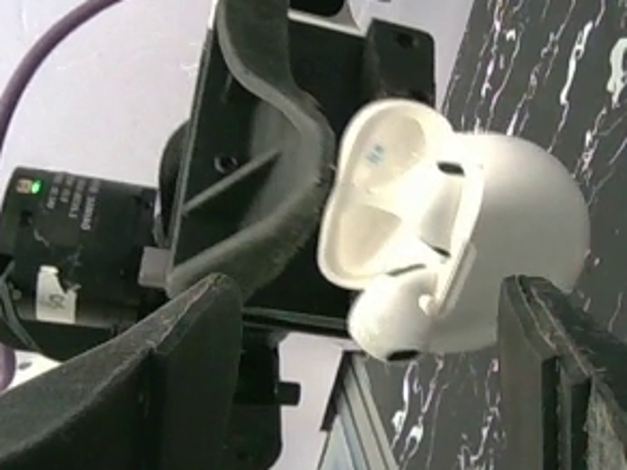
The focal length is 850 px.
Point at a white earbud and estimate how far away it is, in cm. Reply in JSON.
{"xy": [391, 320], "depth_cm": 16.3}
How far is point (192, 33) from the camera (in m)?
0.68
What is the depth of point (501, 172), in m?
0.15
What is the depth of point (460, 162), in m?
0.15
